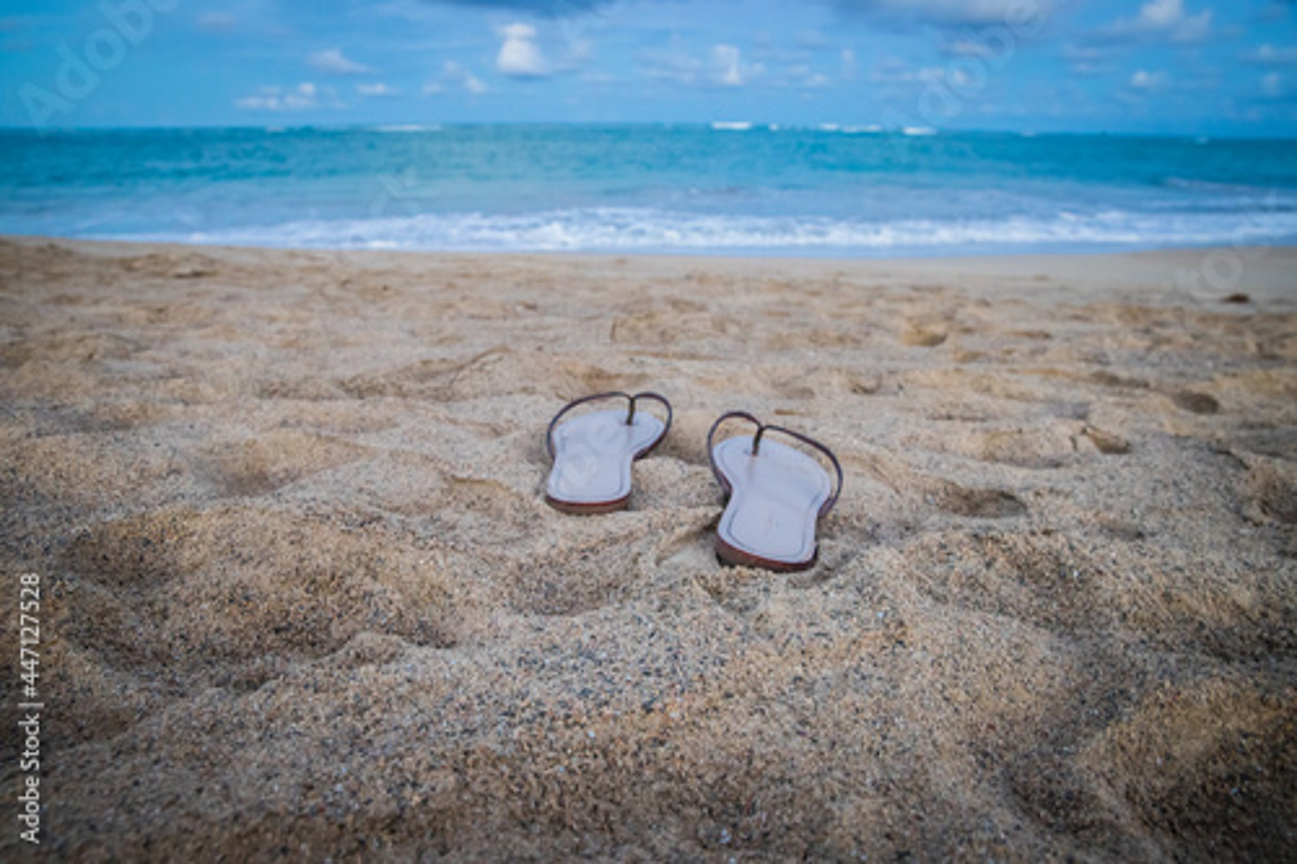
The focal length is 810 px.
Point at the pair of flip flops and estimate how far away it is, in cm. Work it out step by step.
Location: (735, 463)
Edge pixels: (546, 437), (831, 509)
Size in the image = √((831 − 546)² + (509 − 437)²) = 294 px
True size ≈ 22.5 cm
Depth = focal length × true size ÷ size in the image = 810 × 22.5 ÷ 294 = 62.0 cm
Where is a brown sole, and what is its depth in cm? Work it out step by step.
Location: (761, 561)
Edge pixels: (717, 553), (810, 566)
Size in the image = √((810 − 717)² + (566 − 553)²) = 94 px
True size ≈ 6.2 cm
Depth = focal length × true size ÷ size in the image = 810 × 6.2 ÷ 94 = 53.4 cm
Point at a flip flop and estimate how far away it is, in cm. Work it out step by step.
Location: (771, 496)
Edge pixels: (748, 413), (787, 572)
Size in the image = √((787 − 748)² + (572 − 413)²) = 164 px
True size ≈ 11.9 cm
Depth = focal length × true size ÷ size in the image = 810 × 11.9 ÷ 164 = 58.8 cm
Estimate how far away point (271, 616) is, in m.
0.460
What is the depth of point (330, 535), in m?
0.511
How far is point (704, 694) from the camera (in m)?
0.402
